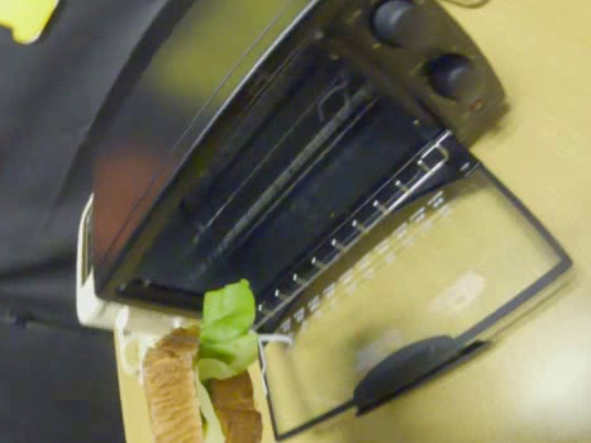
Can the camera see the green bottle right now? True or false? false
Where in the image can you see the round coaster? no round coaster visible
